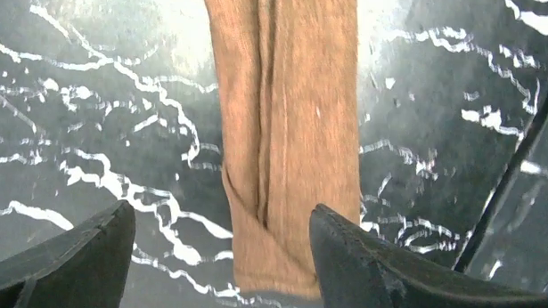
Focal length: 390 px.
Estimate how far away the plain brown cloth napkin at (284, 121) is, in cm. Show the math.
True size: about 8.0 cm
Edge pixels: (222, 121), (356, 121)
Size in the image = 356 - 222 = 134 px
Depth = focal length * true size / size in the image = 390 * 8.0 / 134 = 23.3 cm
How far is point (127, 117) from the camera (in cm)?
25.4
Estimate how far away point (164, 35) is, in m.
0.241
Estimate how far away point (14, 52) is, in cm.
24.6
